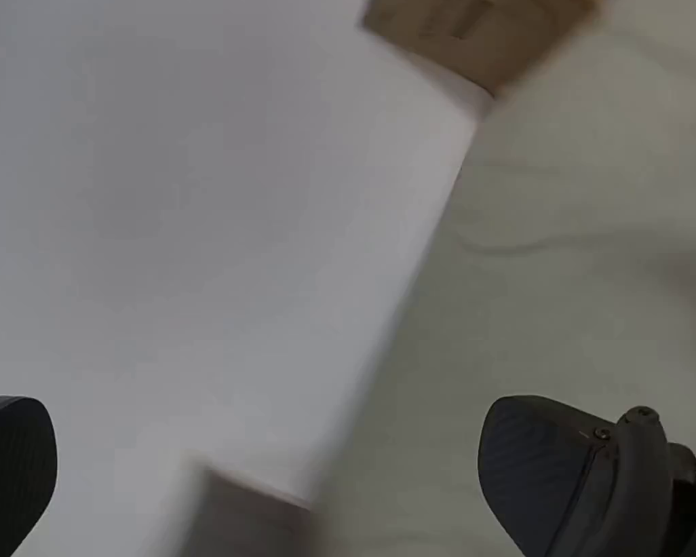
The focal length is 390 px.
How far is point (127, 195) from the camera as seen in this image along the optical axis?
106.4cm

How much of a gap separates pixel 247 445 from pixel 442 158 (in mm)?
1116

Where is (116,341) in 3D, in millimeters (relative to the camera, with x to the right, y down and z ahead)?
(-756, 240, 1123)

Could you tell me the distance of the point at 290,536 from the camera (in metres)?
0.951

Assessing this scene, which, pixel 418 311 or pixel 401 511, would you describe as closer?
pixel 401 511

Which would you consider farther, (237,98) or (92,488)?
(92,488)

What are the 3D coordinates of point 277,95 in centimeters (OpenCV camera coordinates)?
(-20.2, -55.9, 107.0)

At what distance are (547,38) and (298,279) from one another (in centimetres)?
97.1

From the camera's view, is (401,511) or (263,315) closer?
(401,511)

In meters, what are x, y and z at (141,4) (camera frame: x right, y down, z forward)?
(-0.692, -0.951, 0.963)

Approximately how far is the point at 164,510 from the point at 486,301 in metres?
1.347

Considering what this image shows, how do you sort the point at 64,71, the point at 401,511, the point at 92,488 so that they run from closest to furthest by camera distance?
the point at 401,511, the point at 64,71, the point at 92,488

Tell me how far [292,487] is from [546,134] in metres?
1.275

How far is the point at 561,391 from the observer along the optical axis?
44.3cm

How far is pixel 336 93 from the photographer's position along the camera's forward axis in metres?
1.088

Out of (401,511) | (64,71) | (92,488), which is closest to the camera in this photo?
(401,511)

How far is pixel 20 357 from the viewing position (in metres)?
1.097

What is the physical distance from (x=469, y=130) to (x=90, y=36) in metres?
1.375

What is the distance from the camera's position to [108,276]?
109.3 centimetres

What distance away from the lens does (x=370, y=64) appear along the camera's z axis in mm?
1085

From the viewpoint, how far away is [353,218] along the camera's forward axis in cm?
114.3

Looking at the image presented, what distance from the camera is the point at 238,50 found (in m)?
1.033

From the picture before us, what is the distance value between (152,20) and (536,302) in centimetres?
137.2
